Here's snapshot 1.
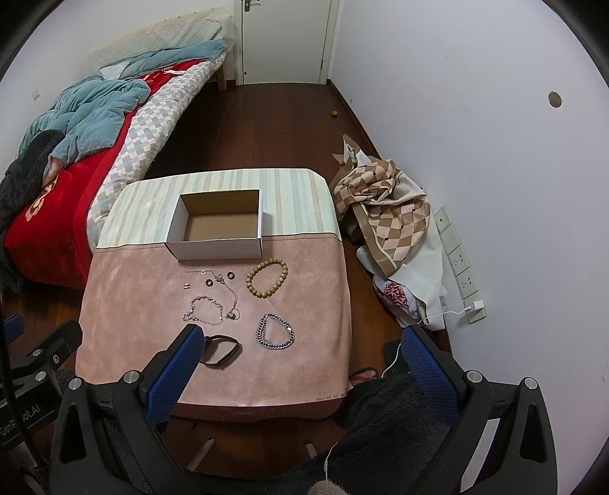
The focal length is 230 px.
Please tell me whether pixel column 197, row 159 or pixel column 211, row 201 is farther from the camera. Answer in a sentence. It would be pixel column 197, row 159.
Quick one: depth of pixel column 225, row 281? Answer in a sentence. The camera is 16.9 inches from pixel column 225, row 281.
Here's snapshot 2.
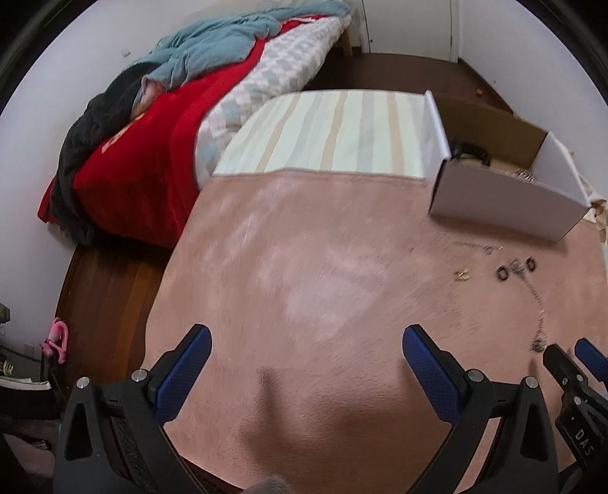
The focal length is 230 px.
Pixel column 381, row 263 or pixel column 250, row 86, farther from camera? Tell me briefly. Probably pixel column 250, row 86.
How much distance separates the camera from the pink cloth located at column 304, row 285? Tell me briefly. Close to 7.6 inches.
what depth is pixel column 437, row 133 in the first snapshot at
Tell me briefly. 28.6 inches from the camera.
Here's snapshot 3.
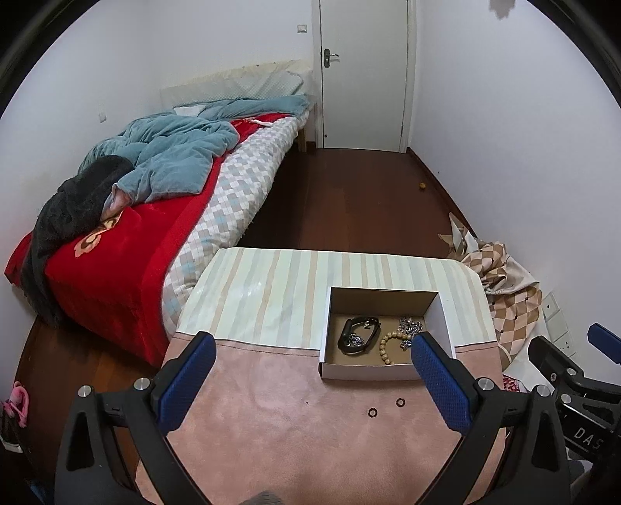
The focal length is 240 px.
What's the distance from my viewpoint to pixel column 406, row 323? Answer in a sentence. The depth is 14.9 inches.
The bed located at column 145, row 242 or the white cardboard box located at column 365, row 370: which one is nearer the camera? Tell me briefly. Closer: the white cardboard box
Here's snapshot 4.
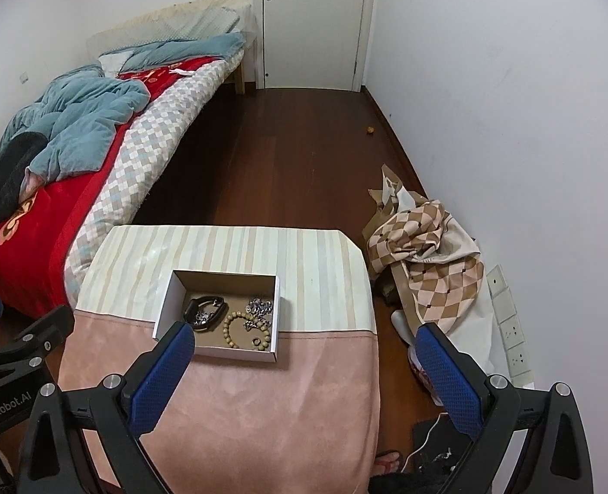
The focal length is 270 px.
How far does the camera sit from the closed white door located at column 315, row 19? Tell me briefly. 61.5 inches.
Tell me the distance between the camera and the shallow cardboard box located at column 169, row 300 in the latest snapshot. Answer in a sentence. The camera is 15.1 inches from the shallow cardboard box located at column 169, row 300 in the latest snapshot.
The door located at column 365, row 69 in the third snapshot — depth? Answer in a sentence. It's 63.0 inches away.
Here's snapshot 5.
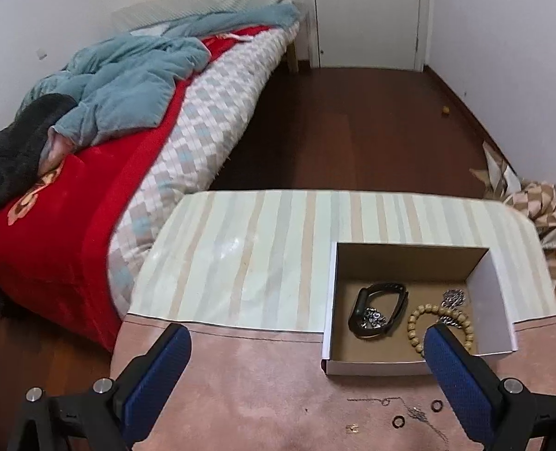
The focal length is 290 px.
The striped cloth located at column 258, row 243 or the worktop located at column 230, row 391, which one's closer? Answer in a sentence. That's the worktop.
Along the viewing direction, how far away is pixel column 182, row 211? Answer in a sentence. Its depth is about 17.7 inches.
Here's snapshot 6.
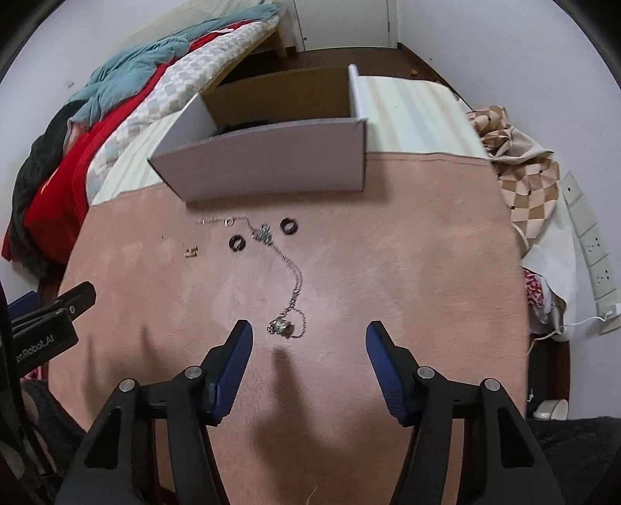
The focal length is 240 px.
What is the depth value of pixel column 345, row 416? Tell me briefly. About 5.0 inches.
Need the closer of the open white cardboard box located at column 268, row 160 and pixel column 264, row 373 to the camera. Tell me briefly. Pixel column 264, row 373, it seems.
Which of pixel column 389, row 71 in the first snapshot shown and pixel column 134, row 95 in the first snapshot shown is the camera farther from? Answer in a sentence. I'd go with pixel column 389, row 71 in the first snapshot shown.
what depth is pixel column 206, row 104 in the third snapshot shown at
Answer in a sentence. I'd estimate 67.8 inches.
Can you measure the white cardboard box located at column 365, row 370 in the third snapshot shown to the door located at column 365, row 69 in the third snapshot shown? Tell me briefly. 92.7 inches
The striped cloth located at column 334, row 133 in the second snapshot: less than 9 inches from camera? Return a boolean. false
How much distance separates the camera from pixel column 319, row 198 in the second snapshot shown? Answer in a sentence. It's roughly 9.0 inches from the lens.
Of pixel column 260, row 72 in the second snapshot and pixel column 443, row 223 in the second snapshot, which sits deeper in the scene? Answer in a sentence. It's pixel column 260, row 72 in the second snapshot.
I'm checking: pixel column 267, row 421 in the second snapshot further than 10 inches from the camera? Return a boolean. false
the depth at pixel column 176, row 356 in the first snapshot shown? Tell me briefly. Around 3.1 inches.
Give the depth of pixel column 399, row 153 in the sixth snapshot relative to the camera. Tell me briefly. Around 8.2 inches.
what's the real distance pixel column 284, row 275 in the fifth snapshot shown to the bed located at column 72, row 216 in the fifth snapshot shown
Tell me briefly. About 15.2 inches, straight-line.
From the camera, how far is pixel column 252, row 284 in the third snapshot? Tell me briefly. Somewhere near 17.8 inches.
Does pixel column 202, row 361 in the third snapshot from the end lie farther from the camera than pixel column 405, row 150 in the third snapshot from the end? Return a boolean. false
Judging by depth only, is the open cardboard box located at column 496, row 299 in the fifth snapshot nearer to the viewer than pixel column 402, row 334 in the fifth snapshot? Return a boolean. true
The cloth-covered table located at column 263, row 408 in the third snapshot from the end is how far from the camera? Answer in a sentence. Its depth is about 13.7 inches.
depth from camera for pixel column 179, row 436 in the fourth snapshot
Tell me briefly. Roughly 12.0 inches.
